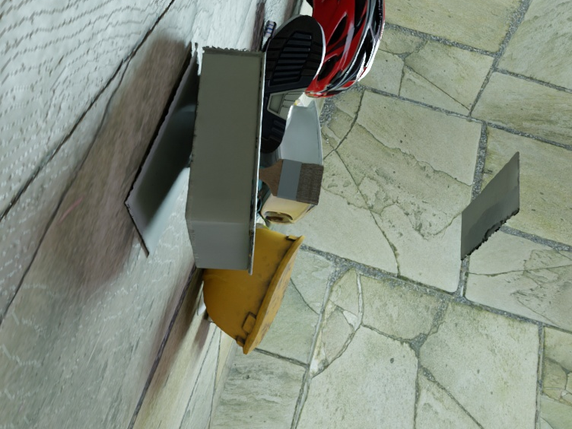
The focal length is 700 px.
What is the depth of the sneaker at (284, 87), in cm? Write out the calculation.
Edges: (285, 23), (280, 144)
Actual size parallel to the image plane: about 18.9 cm
Size in pixels = sqrt((285 - 280)^2 + (144 - 23)^2) = 121 px
Distance from the camera = focal length * actual size / size in pixels = 700 * 18.9 / 121 = 109.3 cm
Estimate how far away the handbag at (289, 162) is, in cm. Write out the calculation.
Edges: (297, 101), (294, 222)
Actual size parallel to the image plane: about 21.2 cm
Size in pixels = sqrt((297 - 294)^2 + (222 - 101)^2) = 121 px
Distance from the camera = focal length * actual size / size in pixels = 700 * 21.2 / 121 = 122.6 cm
